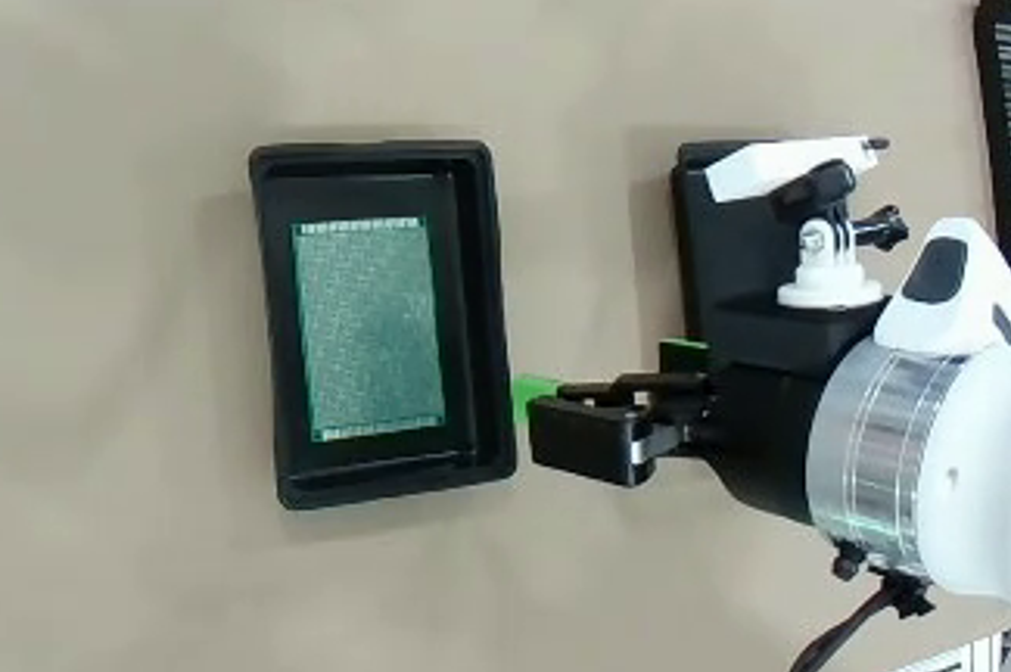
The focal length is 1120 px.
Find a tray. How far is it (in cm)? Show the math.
Position in the image: (477, 312)
Edge pixels: (370, 143), (398, 496)
Apparent size = √((398 − 370)² + (496 − 143)²) = 354 px
Physical size ≈ 19.1 cm
Distance = focal length × physical size / apparent size = 1120 × 19.1 / 354 = 60.4 cm
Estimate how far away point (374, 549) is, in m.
0.63
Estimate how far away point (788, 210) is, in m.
0.41
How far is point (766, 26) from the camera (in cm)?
72.8
